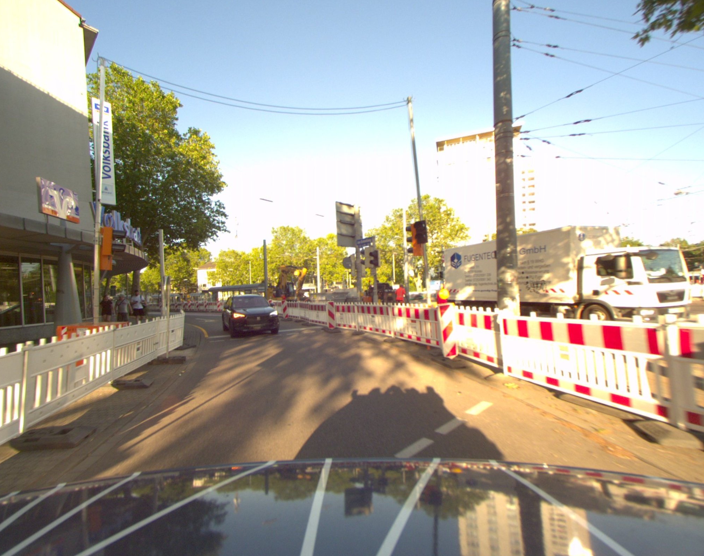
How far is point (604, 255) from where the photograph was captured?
11.5m

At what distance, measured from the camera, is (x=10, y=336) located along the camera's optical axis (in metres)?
9.58

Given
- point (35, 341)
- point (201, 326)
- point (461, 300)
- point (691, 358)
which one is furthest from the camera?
point (201, 326)

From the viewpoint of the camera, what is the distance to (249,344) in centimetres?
1091

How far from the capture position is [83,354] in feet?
14.3

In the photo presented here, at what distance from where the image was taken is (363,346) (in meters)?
9.60

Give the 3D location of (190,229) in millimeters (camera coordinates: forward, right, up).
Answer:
(27219, -14211, 4177)

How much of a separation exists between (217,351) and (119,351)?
4.20 metres

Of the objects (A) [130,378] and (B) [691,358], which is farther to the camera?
(A) [130,378]

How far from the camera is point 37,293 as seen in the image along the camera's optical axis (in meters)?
10.7

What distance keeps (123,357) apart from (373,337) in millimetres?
6644

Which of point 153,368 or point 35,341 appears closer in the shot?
point 153,368

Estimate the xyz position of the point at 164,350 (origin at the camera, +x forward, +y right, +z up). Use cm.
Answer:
(736, -459, -175)

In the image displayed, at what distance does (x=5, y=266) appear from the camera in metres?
9.89

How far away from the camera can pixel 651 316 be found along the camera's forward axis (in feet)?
30.8

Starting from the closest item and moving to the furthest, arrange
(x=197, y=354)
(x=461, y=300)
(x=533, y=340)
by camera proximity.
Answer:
(x=533, y=340) → (x=197, y=354) → (x=461, y=300)

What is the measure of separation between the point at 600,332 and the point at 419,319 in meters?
6.55

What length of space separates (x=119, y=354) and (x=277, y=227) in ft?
240

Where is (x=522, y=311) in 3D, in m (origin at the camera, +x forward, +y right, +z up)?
(12.76, 6.51, -1.33)

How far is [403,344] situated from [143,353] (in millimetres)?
6255

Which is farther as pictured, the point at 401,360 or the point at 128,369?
the point at 401,360

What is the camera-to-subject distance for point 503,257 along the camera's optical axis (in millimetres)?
11208

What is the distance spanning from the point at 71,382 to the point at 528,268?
1327 centimetres
